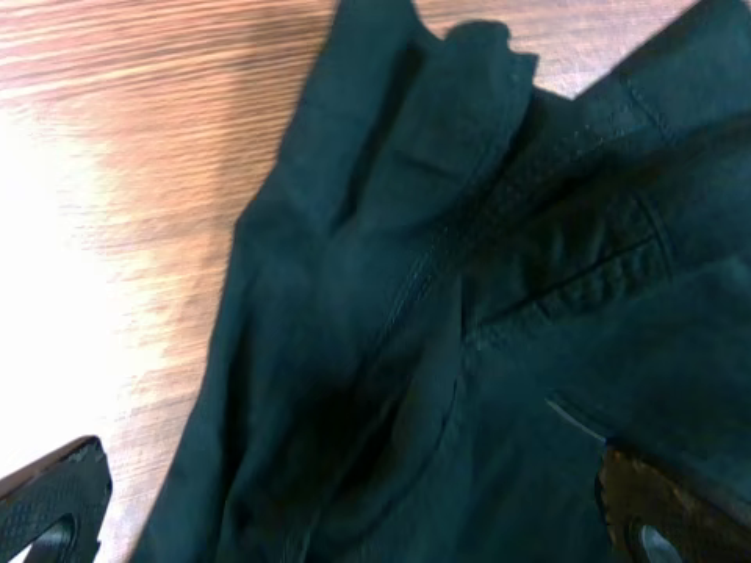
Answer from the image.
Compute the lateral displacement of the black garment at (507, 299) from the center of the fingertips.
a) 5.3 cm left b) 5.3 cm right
b
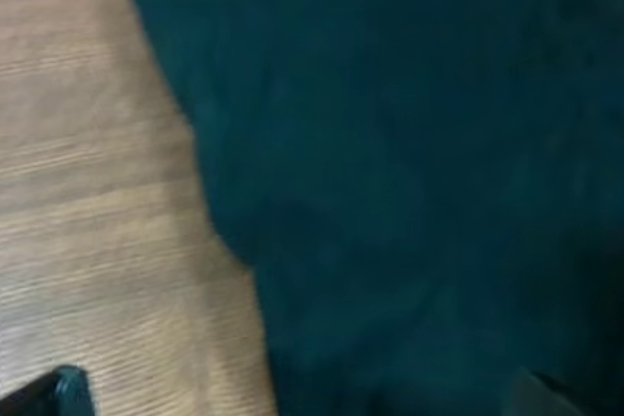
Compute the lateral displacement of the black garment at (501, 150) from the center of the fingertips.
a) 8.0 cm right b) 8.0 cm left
a
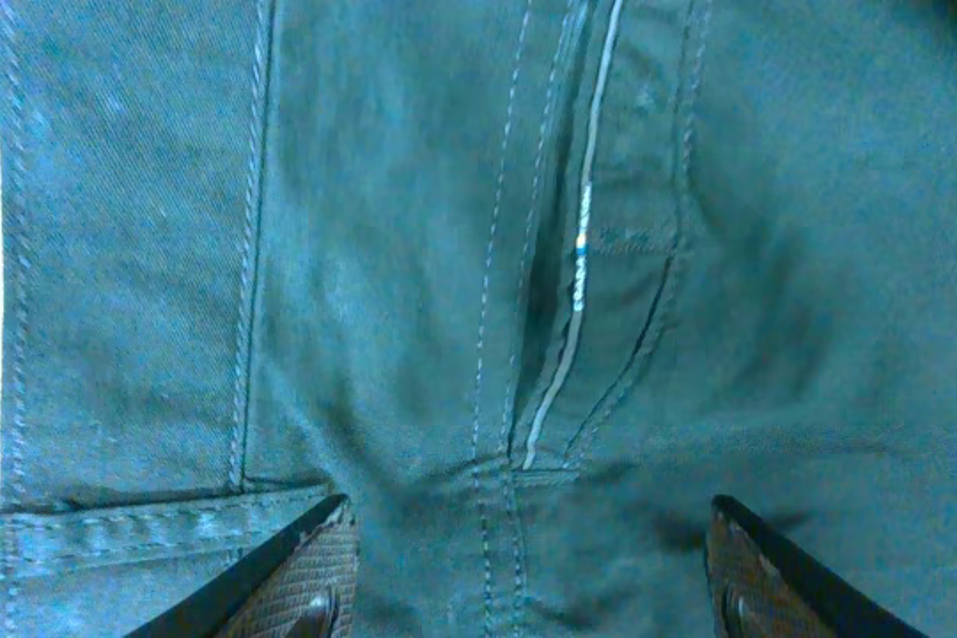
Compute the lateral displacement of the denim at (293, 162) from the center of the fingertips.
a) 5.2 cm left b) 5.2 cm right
a
